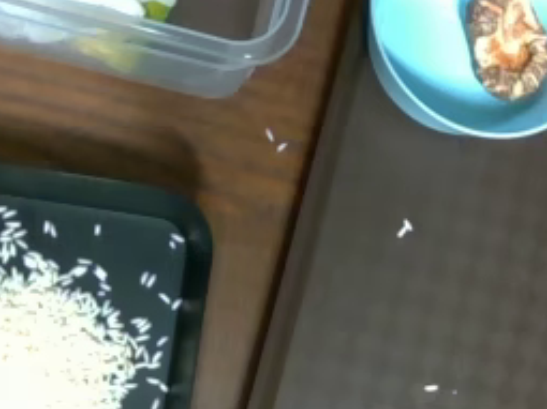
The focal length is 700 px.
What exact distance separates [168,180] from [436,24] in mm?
164

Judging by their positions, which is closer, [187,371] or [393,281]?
[187,371]

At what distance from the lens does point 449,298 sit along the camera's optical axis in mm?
355

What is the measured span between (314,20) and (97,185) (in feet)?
0.46

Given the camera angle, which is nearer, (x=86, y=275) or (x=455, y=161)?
(x=86, y=275)

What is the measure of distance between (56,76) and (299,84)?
4.65 inches

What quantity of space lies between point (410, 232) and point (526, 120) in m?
0.08

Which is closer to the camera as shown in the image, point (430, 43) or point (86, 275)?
point (86, 275)

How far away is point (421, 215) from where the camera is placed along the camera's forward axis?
359mm

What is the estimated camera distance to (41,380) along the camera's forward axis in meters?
0.32

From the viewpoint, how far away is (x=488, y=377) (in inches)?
13.91

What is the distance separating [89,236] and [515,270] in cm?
21.8

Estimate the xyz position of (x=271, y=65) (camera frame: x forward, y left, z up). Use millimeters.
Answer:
(359, 1, 70)

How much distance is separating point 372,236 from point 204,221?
0.281ft

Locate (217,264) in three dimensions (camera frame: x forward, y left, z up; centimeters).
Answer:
(34.3, 2.7, -3.0)

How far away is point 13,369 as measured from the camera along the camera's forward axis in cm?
31.8

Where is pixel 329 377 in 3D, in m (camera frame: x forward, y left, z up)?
(0.341, -0.028, -0.086)

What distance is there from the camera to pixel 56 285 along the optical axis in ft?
1.07

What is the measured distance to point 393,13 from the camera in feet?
1.21

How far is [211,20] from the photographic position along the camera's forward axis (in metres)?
0.35

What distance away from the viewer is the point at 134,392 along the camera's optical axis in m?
0.33
